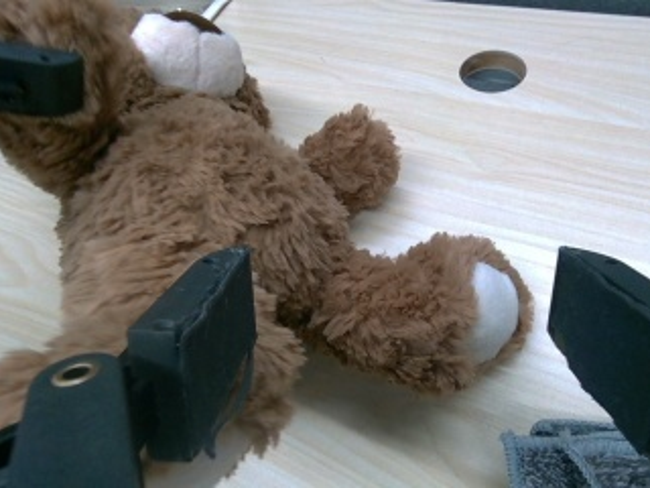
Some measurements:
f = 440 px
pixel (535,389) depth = 209 mm
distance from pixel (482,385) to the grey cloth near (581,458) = 61 mm
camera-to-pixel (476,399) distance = 214 mm
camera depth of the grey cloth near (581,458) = 159 mm
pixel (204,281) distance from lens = 84 mm
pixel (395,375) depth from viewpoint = 194 mm
